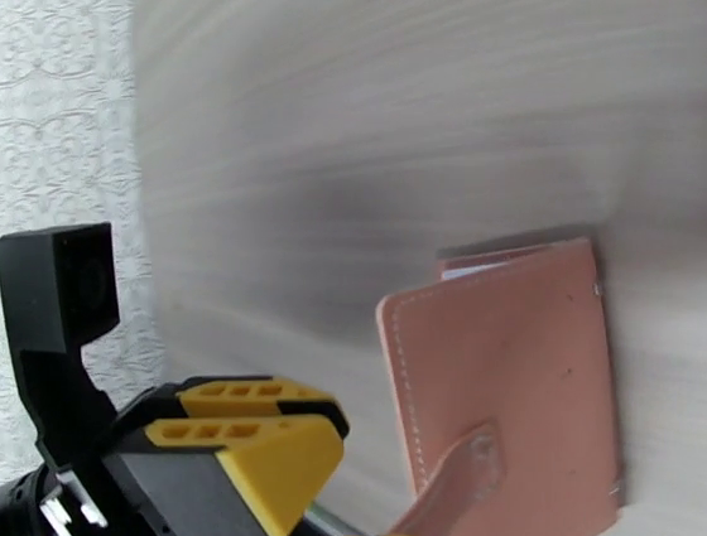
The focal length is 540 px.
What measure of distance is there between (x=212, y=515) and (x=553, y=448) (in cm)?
10.7

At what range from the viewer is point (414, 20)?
0.688 feet

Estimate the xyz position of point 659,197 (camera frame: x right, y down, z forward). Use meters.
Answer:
(0.094, -0.023, 0.144)

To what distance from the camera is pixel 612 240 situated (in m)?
0.160

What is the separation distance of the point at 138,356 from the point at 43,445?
1.687 ft

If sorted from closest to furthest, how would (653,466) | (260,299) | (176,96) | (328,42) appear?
(653,466)
(328,42)
(260,299)
(176,96)

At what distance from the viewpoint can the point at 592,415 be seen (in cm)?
15.6

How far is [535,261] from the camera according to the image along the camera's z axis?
0.147 metres

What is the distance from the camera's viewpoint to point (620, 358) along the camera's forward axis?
0.537 feet

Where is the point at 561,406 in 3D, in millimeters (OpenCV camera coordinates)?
(62, 41, 148)

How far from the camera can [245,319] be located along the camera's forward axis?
0.389 metres

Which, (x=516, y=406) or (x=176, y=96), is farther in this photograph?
(x=176, y=96)

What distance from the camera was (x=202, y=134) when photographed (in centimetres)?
39.8

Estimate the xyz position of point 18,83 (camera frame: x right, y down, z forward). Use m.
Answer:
(-0.418, -0.234, 0.524)

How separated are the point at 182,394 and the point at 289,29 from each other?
207 mm

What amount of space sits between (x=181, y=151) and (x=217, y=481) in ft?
1.171

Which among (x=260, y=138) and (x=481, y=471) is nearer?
(x=481, y=471)

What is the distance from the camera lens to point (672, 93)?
13.3 centimetres

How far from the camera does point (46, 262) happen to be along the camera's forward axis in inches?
6.13

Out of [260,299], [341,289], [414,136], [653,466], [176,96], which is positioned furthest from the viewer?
[176,96]

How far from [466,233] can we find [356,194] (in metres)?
0.071

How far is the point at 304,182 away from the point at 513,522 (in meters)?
0.212
